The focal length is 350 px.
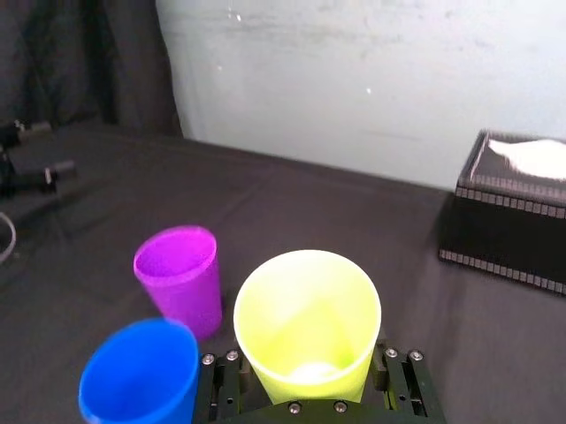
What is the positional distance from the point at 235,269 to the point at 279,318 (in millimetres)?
205

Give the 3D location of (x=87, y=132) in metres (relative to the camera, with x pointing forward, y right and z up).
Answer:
(0.750, -0.433, 0.184)

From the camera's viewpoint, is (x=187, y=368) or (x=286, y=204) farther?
(x=286, y=204)

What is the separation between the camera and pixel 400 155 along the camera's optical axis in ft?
2.479

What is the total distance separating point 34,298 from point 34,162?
0.396 meters

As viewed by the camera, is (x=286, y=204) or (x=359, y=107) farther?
(x=359, y=107)

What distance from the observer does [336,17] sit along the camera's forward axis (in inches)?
26.49

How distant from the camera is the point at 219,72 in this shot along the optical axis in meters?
0.900

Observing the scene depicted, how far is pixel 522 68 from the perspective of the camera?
0.561m

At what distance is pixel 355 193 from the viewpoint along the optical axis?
475 millimetres

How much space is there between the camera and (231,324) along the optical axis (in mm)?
313

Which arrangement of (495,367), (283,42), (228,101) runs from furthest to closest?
(228,101), (283,42), (495,367)

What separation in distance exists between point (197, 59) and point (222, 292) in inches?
30.40

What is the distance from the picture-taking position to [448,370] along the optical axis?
0.862ft

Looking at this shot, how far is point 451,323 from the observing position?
0.296m

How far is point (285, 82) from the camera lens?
0.812m

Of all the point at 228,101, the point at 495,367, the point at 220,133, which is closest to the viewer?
the point at 495,367

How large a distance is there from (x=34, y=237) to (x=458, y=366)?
1.639 feet

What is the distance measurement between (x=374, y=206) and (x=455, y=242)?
129 millimetres

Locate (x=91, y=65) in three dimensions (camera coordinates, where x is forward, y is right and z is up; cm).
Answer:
(79.2, -44.8, 34.9)

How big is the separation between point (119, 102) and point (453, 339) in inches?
35.71

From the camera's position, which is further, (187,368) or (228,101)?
(228,101)

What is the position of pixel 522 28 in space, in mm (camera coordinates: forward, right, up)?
(535, 365, 293)
